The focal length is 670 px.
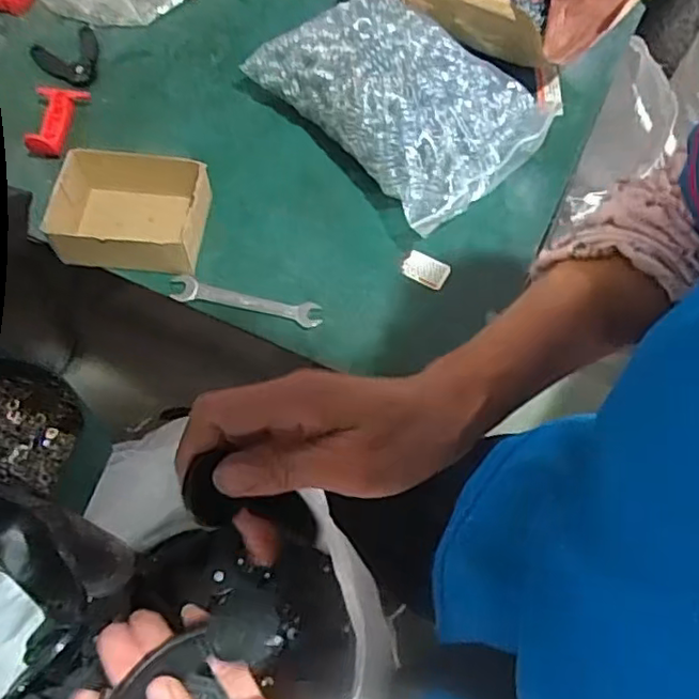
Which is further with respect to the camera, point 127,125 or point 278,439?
point 127,125

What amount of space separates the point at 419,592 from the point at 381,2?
0.527 meters

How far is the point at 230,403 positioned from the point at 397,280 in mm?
354

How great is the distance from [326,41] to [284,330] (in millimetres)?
265

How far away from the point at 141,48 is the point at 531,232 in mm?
450

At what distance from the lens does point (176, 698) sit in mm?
308

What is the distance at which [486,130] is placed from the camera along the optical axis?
0.624 m

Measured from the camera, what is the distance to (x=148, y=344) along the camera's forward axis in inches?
51.81

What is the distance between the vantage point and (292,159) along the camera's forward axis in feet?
2.185

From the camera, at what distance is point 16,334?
1.286m

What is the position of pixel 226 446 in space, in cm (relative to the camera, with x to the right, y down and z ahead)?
(-5.3, 4.1, 28.5)

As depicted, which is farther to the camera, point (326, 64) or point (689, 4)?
point (689, 4)

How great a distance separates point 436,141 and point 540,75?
7.74 inches

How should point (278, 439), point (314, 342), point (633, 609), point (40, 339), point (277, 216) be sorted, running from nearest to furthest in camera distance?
point (633, 609)
point (278, 439)
point (314, 342)
point (277, 216)
point (40, 339)

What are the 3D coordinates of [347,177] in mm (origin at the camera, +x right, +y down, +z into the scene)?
(-2, -167, 650)

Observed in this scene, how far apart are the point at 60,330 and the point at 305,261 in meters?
0.866

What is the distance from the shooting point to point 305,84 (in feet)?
2.046

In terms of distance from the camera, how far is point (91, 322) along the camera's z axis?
130.9cm

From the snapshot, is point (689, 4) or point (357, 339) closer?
point (357, 339)

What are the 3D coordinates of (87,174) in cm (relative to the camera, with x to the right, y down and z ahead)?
(-23.2, -15.4, 59.1)

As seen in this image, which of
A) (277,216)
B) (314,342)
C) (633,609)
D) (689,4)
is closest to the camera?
(633,609)

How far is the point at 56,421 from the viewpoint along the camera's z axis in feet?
1.556

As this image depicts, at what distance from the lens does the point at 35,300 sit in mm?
1278
